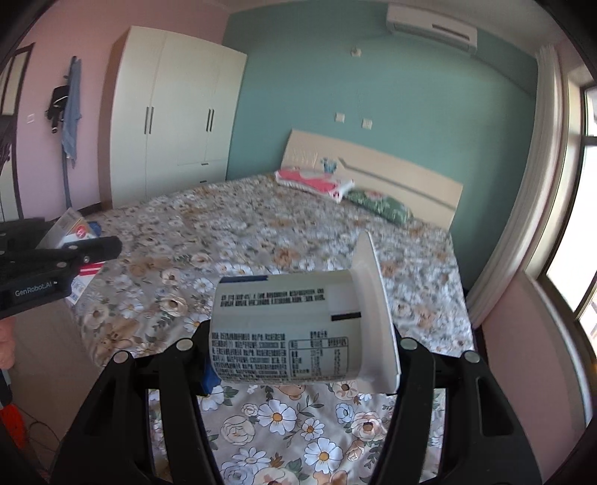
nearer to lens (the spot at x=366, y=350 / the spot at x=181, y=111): The spot at x=366, y=350.
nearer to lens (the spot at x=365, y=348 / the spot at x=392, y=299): The spot at x=365, y=348.
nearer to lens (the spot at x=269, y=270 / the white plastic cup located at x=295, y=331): The white plastic cup located at x=295, y=331.
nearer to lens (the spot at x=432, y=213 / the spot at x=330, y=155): The spot at x=432, y=213.
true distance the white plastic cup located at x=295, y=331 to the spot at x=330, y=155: 88 inches.
